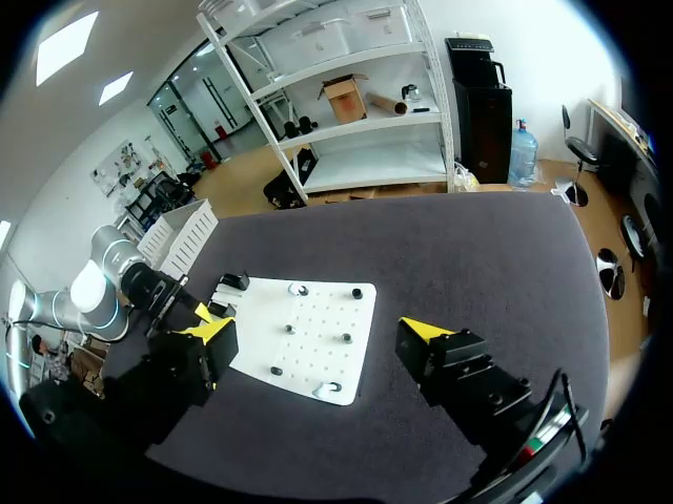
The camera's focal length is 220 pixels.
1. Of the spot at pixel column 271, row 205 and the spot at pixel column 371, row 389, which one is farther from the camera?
The spot at pixel column 271, row 205
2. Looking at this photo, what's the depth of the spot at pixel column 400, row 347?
10.1cm
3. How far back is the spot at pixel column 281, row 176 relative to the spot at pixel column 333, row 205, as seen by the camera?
155.5cm
